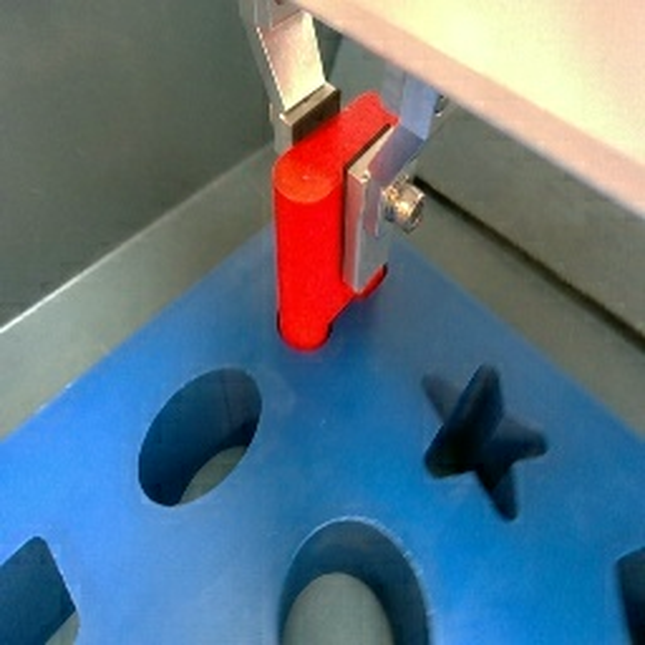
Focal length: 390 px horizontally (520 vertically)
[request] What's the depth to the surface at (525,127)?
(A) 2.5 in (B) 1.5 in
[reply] (A)
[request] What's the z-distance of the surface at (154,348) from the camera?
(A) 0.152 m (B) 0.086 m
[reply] (A)
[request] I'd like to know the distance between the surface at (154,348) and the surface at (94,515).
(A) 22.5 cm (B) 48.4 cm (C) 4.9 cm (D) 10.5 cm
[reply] (C)
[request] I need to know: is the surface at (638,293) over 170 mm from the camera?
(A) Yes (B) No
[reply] (A)
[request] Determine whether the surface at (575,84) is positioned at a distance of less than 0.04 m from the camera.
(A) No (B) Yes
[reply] (A)
